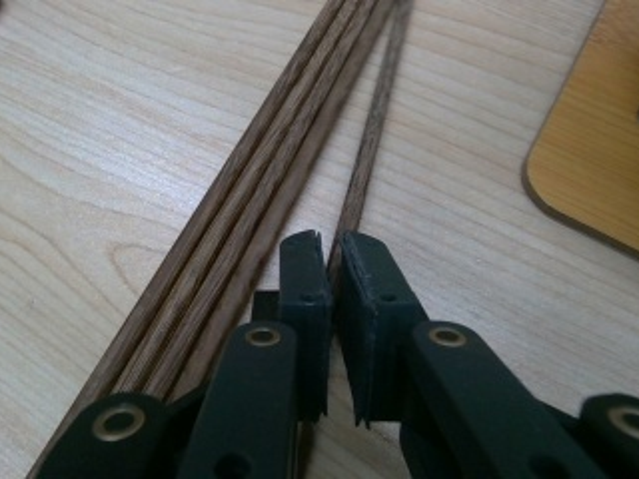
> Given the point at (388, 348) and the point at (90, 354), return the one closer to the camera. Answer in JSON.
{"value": "point at (388, 348)"}
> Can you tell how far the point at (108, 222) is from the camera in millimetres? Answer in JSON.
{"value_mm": 123}
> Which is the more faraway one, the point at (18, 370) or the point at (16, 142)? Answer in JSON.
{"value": "point at (16, 142)"}
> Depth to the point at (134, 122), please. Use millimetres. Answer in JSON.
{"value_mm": 133}
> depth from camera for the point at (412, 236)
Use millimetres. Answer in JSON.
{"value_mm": 124}
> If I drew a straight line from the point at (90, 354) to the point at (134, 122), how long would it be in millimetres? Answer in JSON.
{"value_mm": 71}
